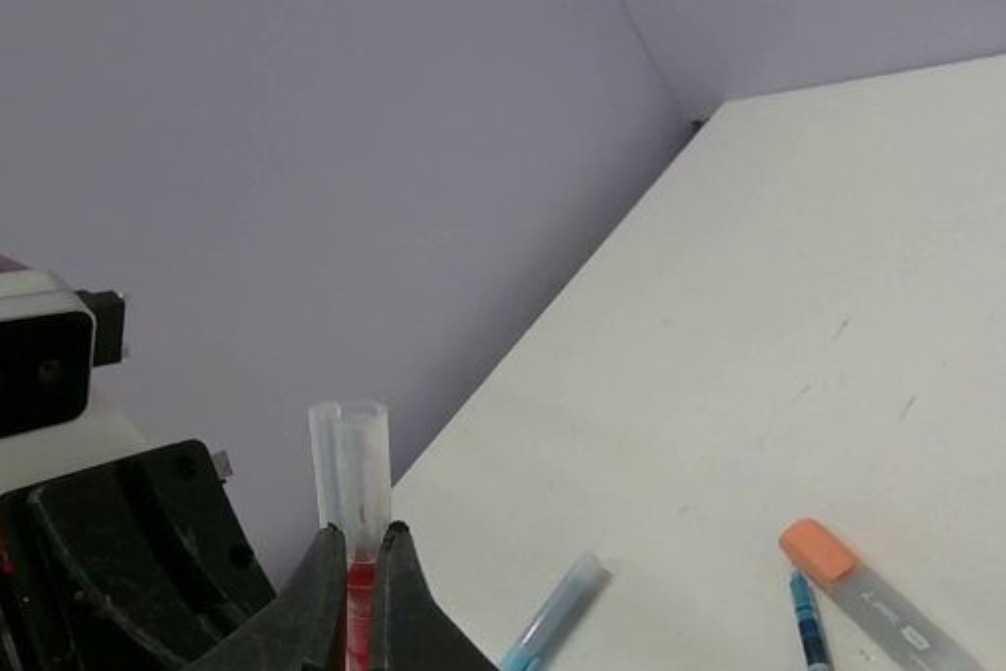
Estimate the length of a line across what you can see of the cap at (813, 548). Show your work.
Actual size ≈ 3.8 cm
Endpoints: (791, 526), (842, 577)
Apparent size = sqrt((842 - 791)^2 + (577 - 526)^2) = 72 px
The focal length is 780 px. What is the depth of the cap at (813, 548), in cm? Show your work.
Distance = focal length * actual size / apparent size = 780 * 3.8 / 72 = 41.2 cm
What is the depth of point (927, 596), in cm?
36.2
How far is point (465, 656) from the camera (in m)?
0.09
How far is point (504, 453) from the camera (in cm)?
65.1
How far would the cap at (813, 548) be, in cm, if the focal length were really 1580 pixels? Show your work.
Distance = focal length * actual size / apparent size = 1580 * 3.8 / 72 = 83.4 cm
